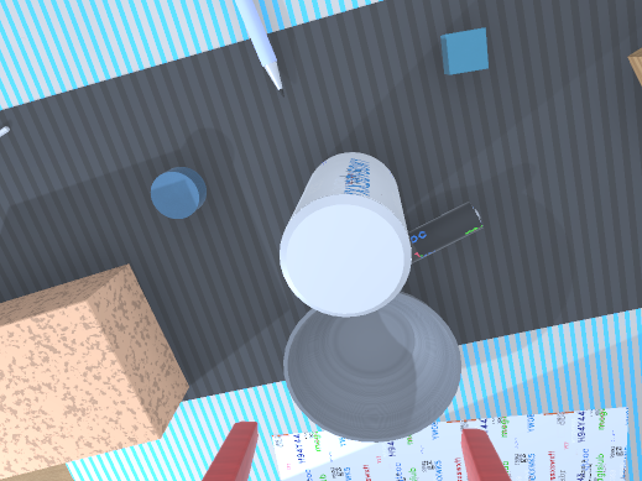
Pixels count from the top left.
the bowl at <374, 370> depth ... 404 mm
the battery at <444, 230> range from camera ... 342 mm
the bowl at <374, 370>–the can at <348, 238> distance ... 195 mm
the can at <348, 238> distance from lens ... 242 mm
the cap at <178, 192> camera range ... 353 mm
lens-to-block at <464, 51> distance ... 298 mm
depth to pixel <361, 93> ... 335 mm
